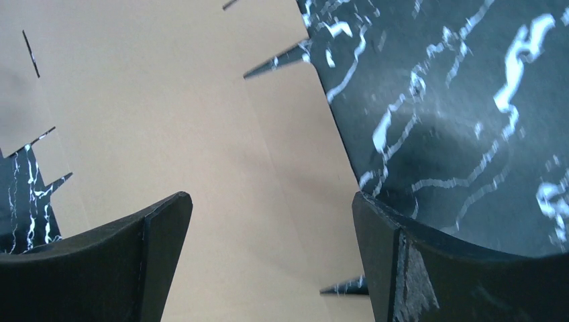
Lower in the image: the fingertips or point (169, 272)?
Point (169, 272).
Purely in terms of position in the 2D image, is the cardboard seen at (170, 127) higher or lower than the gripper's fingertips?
Higher.
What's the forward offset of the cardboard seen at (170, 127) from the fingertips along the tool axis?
0.117 meters.
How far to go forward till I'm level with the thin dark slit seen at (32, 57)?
0.238 meters.
